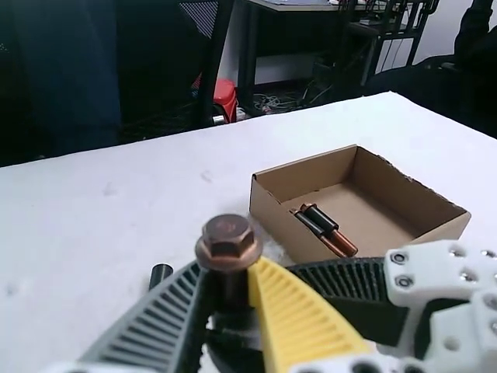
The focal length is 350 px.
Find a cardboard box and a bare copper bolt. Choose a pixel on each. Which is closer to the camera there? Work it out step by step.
Cardboard box: at (384, 210), depth ≈ 38.0 cm
Bare copper bolt: at (228, 246), depth ≈ 10.6 cm
Comparison: 10.6 < 38.0
Answer: bare copper bolt
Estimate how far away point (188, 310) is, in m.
0.091
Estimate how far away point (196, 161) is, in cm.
43.5
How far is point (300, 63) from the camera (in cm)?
216.4
